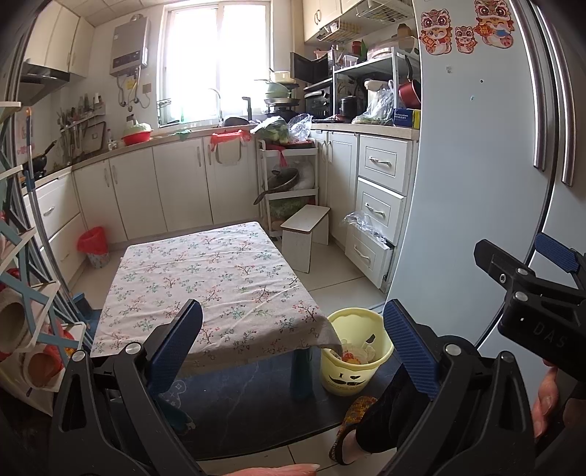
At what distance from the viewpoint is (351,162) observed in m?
1.08

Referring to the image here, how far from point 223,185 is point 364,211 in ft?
3.25

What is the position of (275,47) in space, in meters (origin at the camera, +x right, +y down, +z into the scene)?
(-0.149, -1.778, 1.547)

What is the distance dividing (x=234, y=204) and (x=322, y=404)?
139.9cm

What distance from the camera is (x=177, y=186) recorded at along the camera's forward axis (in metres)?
1.41

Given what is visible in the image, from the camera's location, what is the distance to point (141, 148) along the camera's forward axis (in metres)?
1.20

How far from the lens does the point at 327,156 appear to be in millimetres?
1308

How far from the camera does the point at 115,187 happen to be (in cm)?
122.9

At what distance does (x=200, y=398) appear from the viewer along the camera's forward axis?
0.58m

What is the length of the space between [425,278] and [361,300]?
0.50 m

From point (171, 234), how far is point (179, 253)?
106.4 centimetres

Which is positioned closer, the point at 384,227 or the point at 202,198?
the point at 384,227

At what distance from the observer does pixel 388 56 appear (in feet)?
2.58

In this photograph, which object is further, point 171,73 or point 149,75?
point 171,73

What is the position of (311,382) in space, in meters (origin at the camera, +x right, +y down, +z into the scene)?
(0.059, 0.436, 0.581)

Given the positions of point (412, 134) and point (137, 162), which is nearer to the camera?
point (412, 134)

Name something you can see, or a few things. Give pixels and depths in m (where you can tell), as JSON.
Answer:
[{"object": "dark floor mat", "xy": [257, 399], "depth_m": 0.602}, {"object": "red-lined waste basket", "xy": [93, 246]}, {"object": "worktop", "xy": [205, 278], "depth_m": 0.530}]

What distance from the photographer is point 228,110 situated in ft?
5.75
